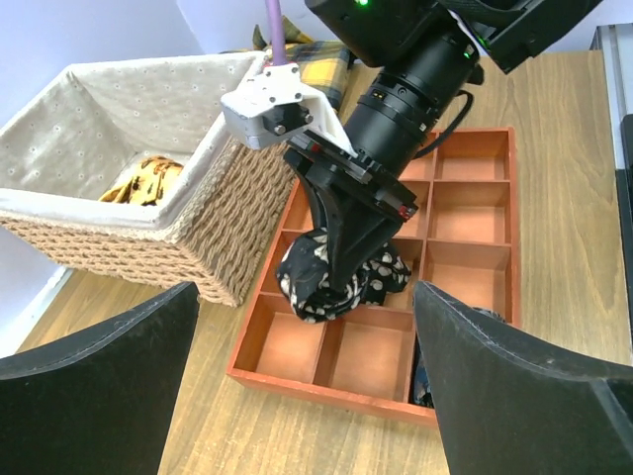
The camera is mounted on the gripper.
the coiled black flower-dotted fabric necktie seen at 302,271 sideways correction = 0.7 cm to the left
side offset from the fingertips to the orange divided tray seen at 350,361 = 3.9 cm to the right
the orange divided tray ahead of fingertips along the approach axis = 8.0 cm
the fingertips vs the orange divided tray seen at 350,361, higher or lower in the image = higher
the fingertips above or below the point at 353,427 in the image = above
